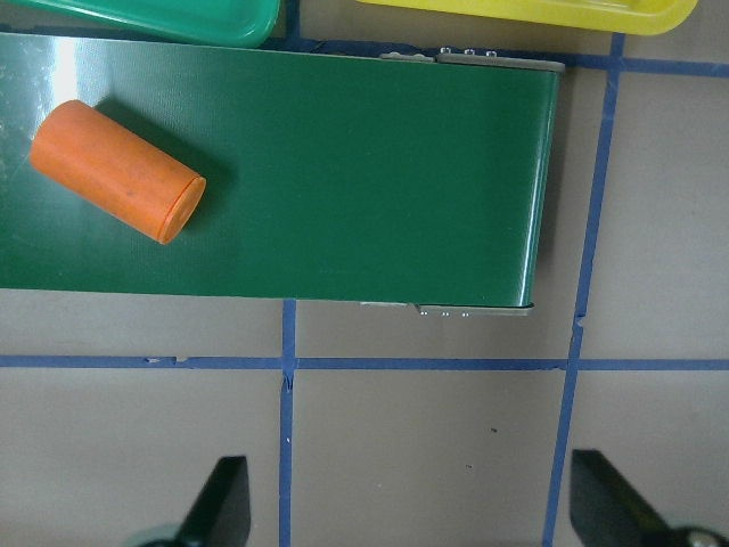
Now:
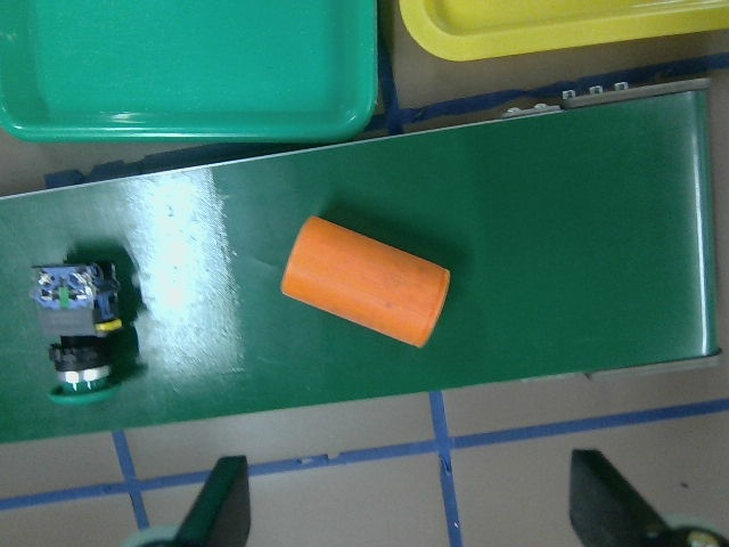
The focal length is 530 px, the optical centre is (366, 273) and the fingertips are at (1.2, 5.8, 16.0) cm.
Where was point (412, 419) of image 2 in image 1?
[263, 335]
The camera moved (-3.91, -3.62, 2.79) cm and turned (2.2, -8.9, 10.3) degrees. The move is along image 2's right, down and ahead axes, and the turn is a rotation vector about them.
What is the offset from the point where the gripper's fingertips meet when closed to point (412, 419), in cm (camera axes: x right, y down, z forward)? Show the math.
Same point in image 1: (263, 335)
Lens distortion: small
With the camera's turn undone = (263, 335) rotated by (-2.2, 8.9, -10.3) degrees = (360, 364)
Parallax in y = 364 - 419 = -55 px
Pixels from centre = 364 - 273 = 91 px
Depth = (focal length · move down - pixels from centre · move ahead) / parallax = (530 · (-3.62) - 91 · 2.79) / (-55) = (-1918.6 - 253.89) / (-55) = -2172.49 / (-55) = 39.5 cm
Right of the camera = (x - centre x) · depth / focal length = (412 - 366) · 39.5 / 530 = 3.4 cm
Down from the camera = (y - centre y) · depth / focal length = (419 - 273) · 39.5 / 530 = 10.9 cm
From the fingertips = (right, down, depth) - fingertips = (3.4, 10.9, 39.5) - (1.2, 5.8, 16.0) = (2.2, 5.1, 23.5) cm
Between the fingers? no
